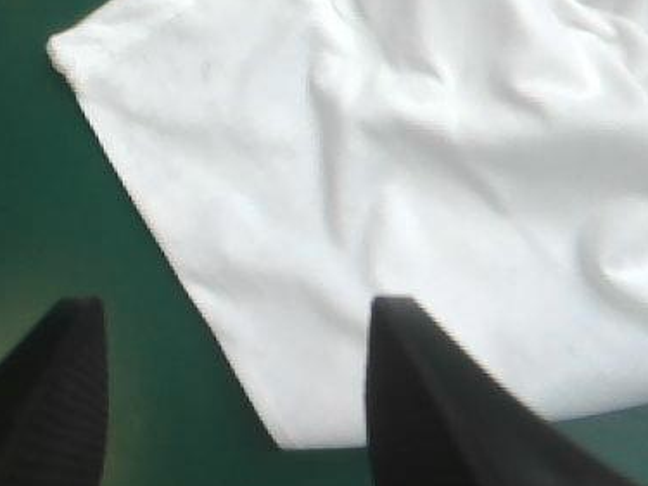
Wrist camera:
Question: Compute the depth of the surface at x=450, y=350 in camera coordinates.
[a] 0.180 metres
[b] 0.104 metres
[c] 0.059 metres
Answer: [b] 0.104 metres

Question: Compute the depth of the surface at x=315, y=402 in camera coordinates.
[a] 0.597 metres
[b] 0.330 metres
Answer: [b] 0.330 metres

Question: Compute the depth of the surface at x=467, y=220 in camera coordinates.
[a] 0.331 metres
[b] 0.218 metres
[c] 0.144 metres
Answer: [a] 0.331 metres

